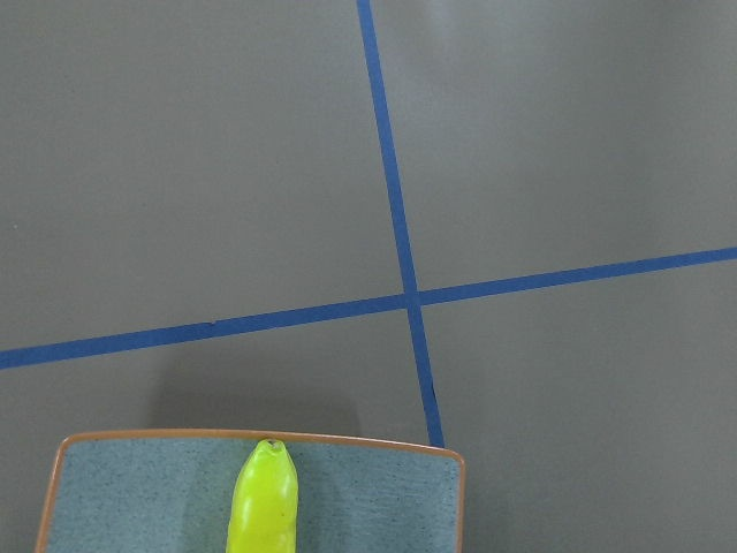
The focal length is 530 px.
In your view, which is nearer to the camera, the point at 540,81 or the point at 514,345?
the point at 514,345

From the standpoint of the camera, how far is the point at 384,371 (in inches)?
14.29

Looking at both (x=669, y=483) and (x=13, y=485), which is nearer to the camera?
(x=13, y=485)

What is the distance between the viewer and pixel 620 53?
45.4 centimetres

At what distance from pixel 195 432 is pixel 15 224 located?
0.168 meters

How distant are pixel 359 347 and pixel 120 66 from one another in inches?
9.37

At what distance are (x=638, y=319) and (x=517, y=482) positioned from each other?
6.40 inches

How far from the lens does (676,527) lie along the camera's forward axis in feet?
1.348

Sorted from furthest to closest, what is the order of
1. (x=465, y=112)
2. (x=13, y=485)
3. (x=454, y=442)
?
(x=465, y=112) > (x=454, y=442) > (x=13, y=485)

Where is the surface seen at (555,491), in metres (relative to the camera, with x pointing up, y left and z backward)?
(-0.154, -0.136, -0.387)

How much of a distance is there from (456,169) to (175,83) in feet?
0.664

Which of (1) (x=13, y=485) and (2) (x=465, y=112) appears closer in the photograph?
(1) (x=13, y=485)

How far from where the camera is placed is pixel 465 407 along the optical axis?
37.6cm

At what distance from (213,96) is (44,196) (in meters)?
0.121

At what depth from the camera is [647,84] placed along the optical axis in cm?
45.8

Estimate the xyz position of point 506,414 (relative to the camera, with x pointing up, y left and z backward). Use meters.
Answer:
(-0.097, -0.099, -0.384)

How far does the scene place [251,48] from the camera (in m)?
0.365

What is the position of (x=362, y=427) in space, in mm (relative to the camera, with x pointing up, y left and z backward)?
(-99, 4, -354)

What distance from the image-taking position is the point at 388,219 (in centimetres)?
37.7

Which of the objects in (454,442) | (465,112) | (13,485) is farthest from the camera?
(465,112)

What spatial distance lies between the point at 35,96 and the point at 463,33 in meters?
0.301

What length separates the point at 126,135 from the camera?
336 millimetres

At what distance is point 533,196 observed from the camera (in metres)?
0.412
